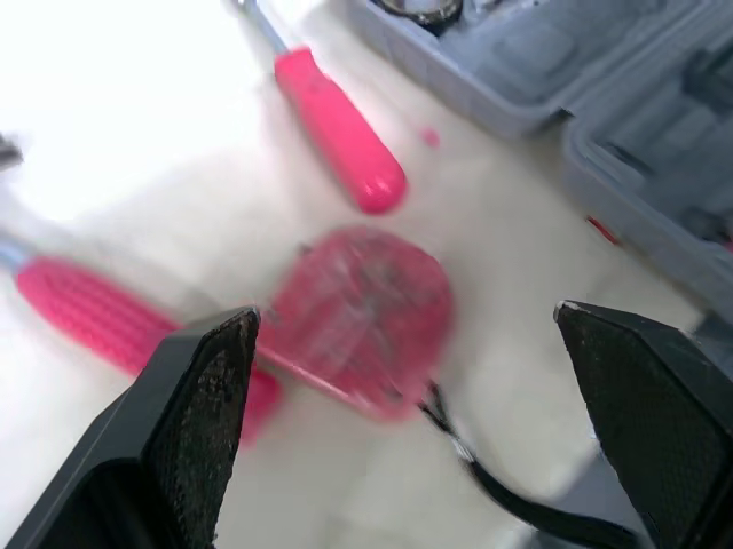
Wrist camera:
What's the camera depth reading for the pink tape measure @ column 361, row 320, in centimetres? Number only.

13.8

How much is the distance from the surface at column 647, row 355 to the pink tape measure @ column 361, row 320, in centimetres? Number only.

8.1

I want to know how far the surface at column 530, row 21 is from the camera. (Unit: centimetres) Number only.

19.4

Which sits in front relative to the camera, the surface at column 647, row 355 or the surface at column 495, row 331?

surface at column 647, row 355

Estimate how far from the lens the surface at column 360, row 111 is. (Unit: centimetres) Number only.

18.2

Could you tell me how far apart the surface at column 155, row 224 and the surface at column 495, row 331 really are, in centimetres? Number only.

12.2

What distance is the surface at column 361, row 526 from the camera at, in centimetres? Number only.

12.6

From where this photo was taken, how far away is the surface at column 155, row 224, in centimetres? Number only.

15.8

